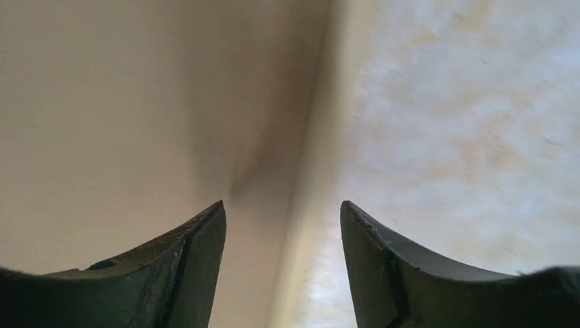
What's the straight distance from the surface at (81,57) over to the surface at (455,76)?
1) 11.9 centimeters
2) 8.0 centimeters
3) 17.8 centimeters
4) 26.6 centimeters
3
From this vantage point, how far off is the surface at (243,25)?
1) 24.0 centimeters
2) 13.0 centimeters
2
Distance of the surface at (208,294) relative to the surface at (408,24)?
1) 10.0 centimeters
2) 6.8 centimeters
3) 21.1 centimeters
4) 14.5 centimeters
4
